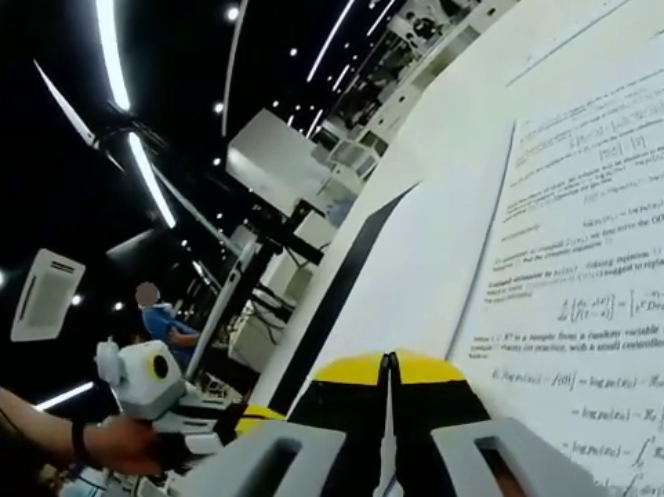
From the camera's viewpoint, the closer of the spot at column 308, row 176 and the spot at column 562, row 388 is the spot at column 562, row 388.
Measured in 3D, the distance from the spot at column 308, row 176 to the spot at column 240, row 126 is 164.7 centimeters.
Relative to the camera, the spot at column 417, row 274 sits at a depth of 20.2 centimeters.
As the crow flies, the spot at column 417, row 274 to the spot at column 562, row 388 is 14.5 centimeters.
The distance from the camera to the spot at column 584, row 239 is 7.8 centimeters.
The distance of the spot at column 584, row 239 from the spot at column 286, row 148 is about 473.2 centimeters.
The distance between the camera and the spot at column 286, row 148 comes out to 445.6 centimeters.
